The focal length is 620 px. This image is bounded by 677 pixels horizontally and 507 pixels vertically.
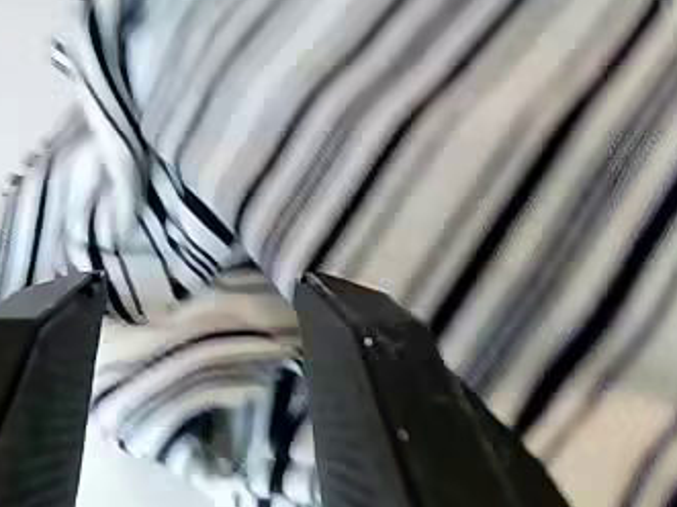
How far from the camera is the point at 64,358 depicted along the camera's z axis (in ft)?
0.244

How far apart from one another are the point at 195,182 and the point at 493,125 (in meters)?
0.076

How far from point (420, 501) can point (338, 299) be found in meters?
0.032

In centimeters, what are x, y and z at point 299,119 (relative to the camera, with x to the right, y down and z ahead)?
(-1.1, -3.6, 16.6)

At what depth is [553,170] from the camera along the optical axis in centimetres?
15.1

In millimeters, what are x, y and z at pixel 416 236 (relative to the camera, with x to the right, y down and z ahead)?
(17, -4, 146)

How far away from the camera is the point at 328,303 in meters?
0.085

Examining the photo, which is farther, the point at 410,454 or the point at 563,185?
the point at 563,185

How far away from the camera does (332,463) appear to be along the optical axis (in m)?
0.080

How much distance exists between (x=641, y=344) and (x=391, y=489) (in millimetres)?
86

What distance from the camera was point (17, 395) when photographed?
6.0cm

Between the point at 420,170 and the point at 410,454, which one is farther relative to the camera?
the point at 420,170

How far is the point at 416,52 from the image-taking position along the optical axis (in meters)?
0.173

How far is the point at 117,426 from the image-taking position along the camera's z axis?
0.134m

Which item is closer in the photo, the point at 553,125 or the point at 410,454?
the point at 410,454

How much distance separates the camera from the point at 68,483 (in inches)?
2.95

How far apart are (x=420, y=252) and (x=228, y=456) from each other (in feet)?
0.204

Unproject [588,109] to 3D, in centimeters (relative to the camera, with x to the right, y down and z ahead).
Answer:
(5.7, -3.4, 15.9)

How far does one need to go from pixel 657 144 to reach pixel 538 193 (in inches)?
1.07

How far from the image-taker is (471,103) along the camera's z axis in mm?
162
